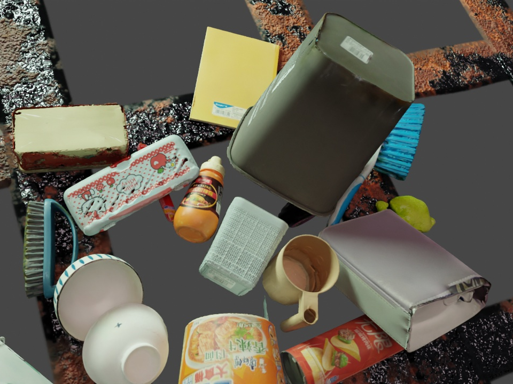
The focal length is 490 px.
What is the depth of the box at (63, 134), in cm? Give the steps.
Endpoints: (13, 142), (127, 137)
Physical size ≈ 17.5 cm
Size in pixels = √((127 - 13)² + (142 - 137)²) = 114 px
Distance = focal length · physical size / size in pixels = 490 · 17.5 / 114 = 75.2 cm
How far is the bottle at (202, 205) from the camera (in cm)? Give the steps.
Endpoints: (221, 158), (178, 235)
Physical size ≈ 13.7 cm
Size in pixels = √((221 - 178)² + (235 - 158)²) = 88 px
Distance = focal length · physical size / size in pixels = 490 · 13.7 / 88 = 76.3 cm
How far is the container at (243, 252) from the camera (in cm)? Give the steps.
Endpoints: (263, 209), (221, 286)
Physical size ≈ 13.0 cm
Size in pixels = √((263 - 221)² + (286 - 209)²) = 88 px
Distance = focal length · physical size / size in pixels = 490 · 13.0 / 88 = 72.4 cm
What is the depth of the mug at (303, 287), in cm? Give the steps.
Endpoints: (300, 235), (300, 328)
Physical size ≈ 13.5 cm
Size in pixels = 328 - 235 = 93 px
Distance = focal length · physical size / size in pixels = 490 · 13.5 / 93 = 71.1 cm
